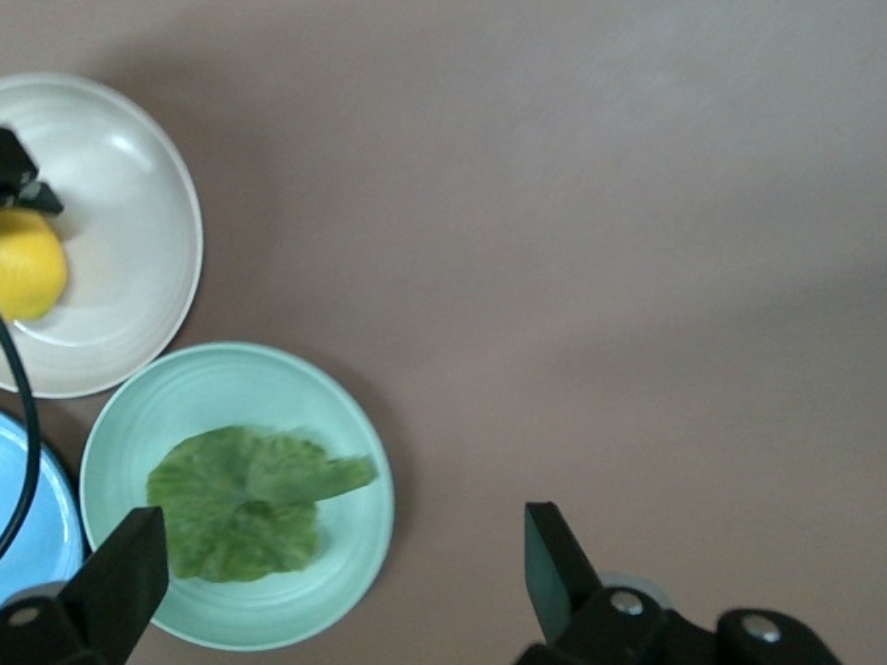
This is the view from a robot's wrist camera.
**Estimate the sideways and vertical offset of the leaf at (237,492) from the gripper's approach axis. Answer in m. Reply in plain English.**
To line the gripper up with the leaf at (237,492) in its own frame, it should move 0.080 m left and 0.090 m down.

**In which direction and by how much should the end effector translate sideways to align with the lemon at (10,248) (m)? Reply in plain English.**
The lateral offset of the lemon at (10,248) from the gripper fingertips is 0.195 m left.

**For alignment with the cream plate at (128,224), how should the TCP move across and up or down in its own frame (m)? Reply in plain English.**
To line the gripper up with the cream plate at (128,224) in its own frame, it should move 0.149 m left and 0.075 m up.

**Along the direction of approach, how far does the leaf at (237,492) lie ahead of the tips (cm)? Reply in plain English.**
Ignoring sideways offset, the leaf at (237,492) is ahead of the fingertips along the approach axis by 20.3 cm.

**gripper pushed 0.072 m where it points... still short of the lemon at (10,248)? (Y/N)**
Y

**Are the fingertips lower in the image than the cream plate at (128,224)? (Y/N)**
Y.

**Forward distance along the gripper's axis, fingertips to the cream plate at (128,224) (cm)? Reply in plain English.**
Along the gripper's pointing direction, the cream plate at (128,224) lies ahead of the fingertips by 22.9 cm.

